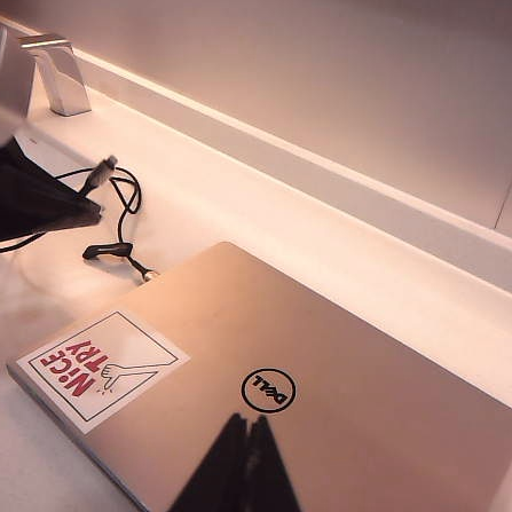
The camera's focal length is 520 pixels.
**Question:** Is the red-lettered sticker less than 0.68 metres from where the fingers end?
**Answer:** Yes

